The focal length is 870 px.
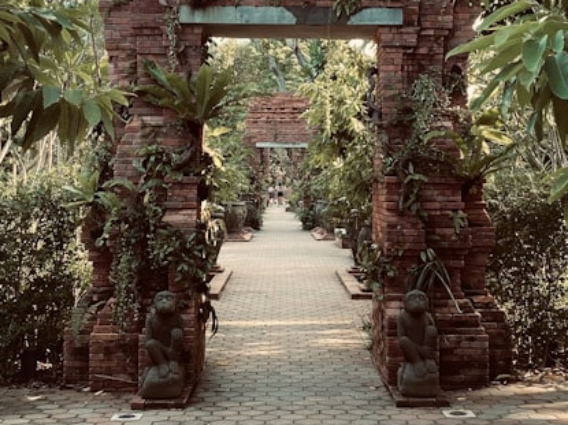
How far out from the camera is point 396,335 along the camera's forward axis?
8.52m

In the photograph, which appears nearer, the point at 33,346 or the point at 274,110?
the point at 33,346

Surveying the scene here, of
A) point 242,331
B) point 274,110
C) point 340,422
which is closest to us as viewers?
point 340,422

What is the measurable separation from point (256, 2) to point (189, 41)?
75cm

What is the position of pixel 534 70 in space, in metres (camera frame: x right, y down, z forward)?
(0.67, -0.38, 2.31)

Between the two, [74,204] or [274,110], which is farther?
[274,110]

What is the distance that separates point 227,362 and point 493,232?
327 cm

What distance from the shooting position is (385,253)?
8.52m

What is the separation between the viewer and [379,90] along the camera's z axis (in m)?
8.53

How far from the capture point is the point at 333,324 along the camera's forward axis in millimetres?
12339

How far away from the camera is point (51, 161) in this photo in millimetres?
20666

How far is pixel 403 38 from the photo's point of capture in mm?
8341

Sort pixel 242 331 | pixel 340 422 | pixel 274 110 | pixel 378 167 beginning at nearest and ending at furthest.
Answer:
1. pixel 340 422
2. pixel 378 167
3. pixel 242 331
4. pixel 274 110

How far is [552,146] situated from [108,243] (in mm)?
8153

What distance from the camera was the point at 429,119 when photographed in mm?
8281

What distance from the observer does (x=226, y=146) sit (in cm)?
1288

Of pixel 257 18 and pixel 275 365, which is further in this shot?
pixel 275 365

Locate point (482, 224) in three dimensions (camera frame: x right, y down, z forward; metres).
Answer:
(1.99, 0.11, 8.77)

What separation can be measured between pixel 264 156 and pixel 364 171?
31.8 m

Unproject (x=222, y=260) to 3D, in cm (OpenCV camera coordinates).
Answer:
(-148, 112, 2101)

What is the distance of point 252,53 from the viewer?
39.7 metres

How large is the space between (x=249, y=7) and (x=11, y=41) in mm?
5332

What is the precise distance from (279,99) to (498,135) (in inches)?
960
